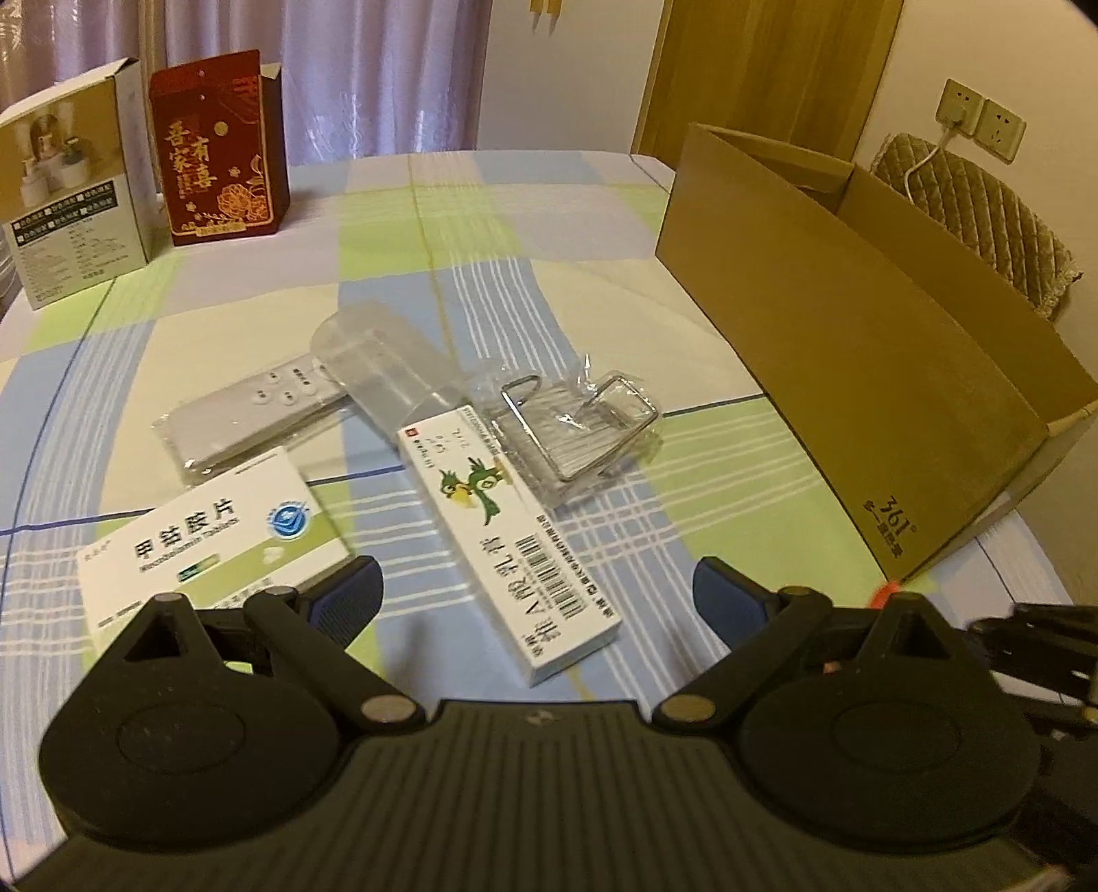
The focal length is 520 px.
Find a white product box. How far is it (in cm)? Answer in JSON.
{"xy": [550, 611], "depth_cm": 17.8}
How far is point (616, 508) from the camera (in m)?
0.246
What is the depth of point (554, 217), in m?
0.446
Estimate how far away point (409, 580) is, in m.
0.206
